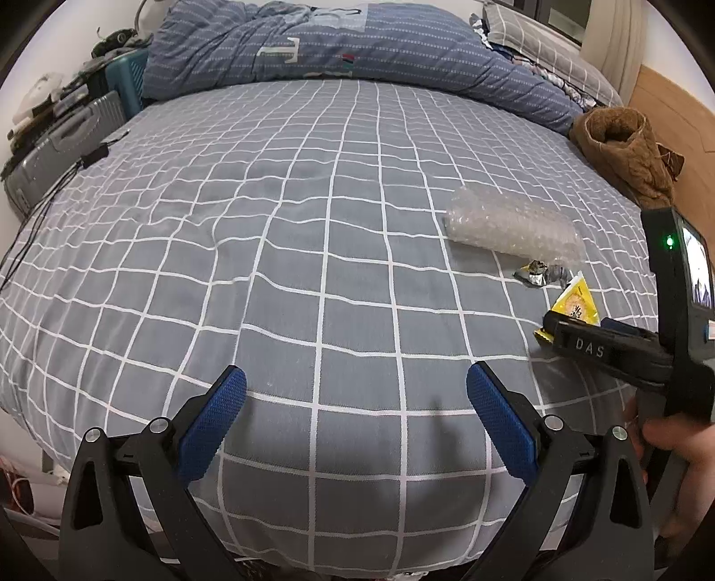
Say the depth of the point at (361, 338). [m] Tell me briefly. Estimated at 0.165m.
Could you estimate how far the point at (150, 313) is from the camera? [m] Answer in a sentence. That's 0.158m.
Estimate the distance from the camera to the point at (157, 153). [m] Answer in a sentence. Its depth is about 0.321m.
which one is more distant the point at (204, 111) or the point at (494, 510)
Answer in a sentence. That's the point at (204, 111).
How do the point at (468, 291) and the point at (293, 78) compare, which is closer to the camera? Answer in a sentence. The closer one is the point at (468, 291).
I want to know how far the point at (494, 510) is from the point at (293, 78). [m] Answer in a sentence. That's roughly 0.971m.
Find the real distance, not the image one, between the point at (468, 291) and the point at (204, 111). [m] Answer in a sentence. I'd say 0.657m.
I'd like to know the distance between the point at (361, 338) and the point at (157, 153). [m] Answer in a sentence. It's about 0.446m.
